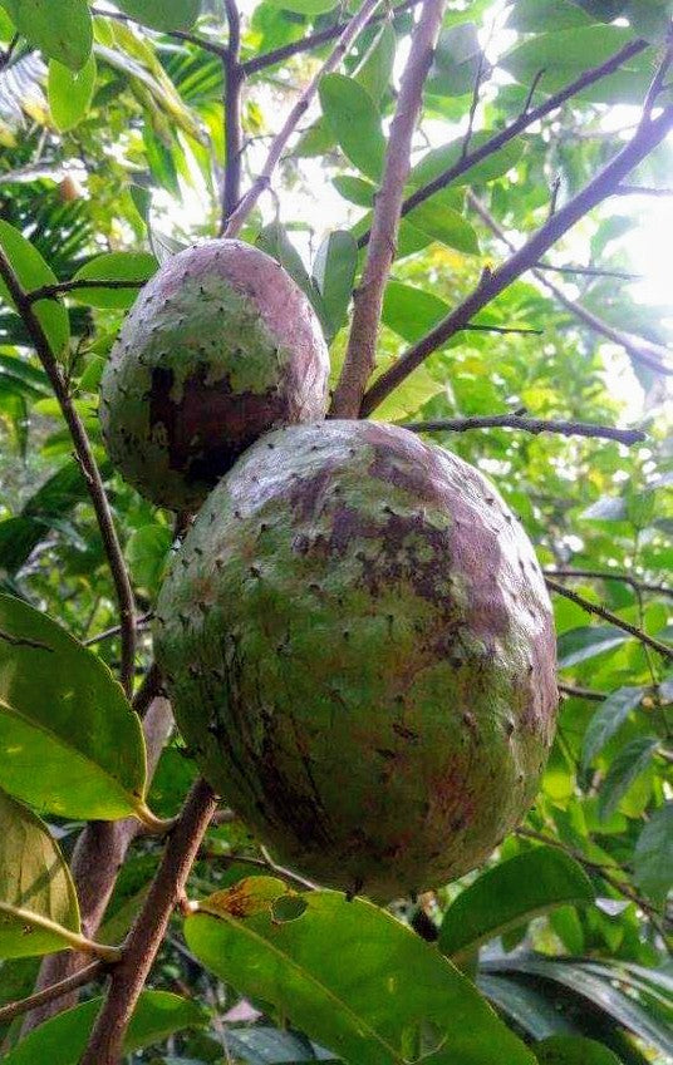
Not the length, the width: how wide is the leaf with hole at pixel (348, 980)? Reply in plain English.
Somewhere near 5.5 centimetres.
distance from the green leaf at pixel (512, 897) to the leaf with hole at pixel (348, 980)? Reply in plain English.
11.8 centimetres
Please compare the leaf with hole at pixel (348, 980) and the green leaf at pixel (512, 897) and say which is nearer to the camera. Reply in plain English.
the leaf with hole
